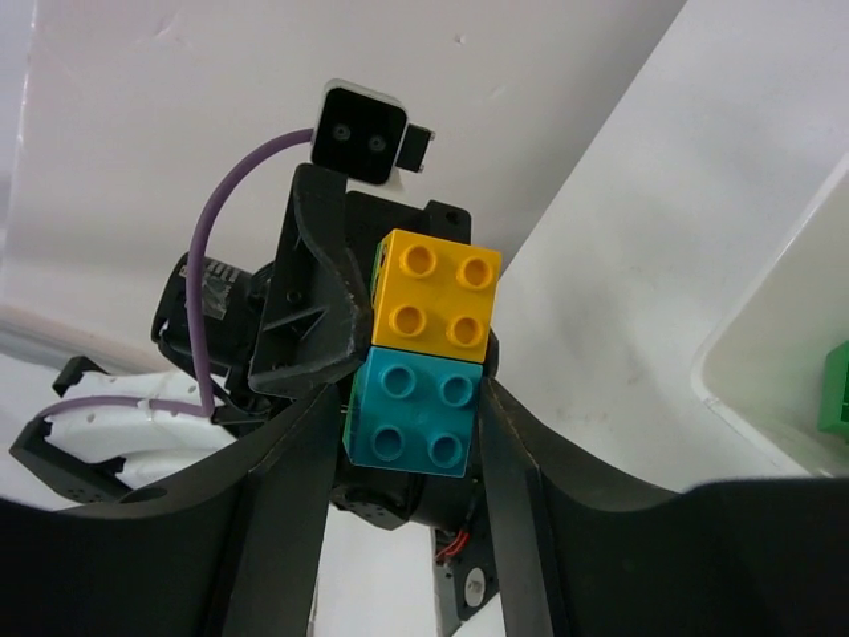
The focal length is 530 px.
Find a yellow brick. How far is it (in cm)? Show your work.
Location: (434, 284)
Opposite edges: (423, 352), (442, 241)
Span in pixels = sqrt((442 - 423)^2 + (352 - 241)^2) = 113 px
Actual span ≈ 3.1 cm
Depth = focal length * actual span / span in pixels = 530 * 3.1 / 113 = 14.5 cm
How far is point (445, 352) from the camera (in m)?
0.144
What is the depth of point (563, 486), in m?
0.073
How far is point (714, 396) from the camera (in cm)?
19.4
